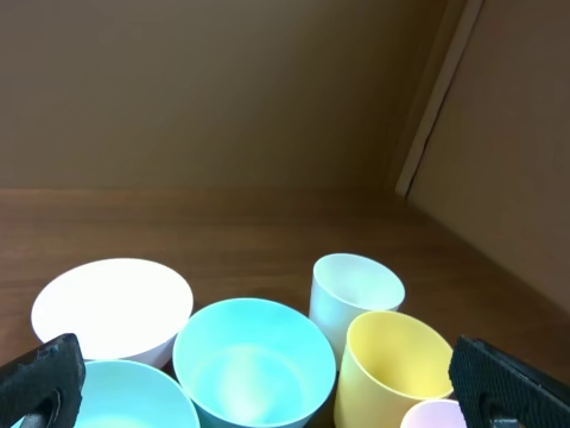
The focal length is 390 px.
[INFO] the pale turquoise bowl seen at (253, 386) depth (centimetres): 31
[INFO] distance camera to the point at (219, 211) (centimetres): 58
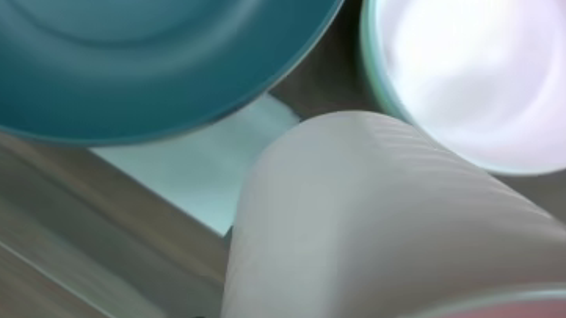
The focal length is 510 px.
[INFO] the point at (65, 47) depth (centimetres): 21
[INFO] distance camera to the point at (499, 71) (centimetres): 25
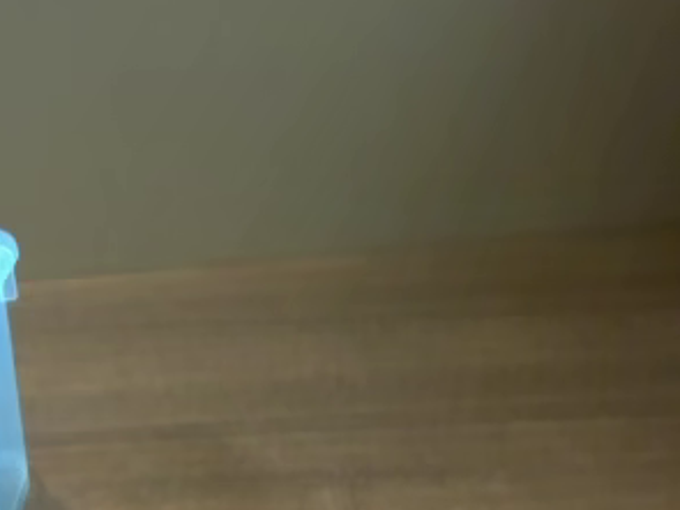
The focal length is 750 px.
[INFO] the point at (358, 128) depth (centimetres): 61
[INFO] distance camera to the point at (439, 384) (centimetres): 47
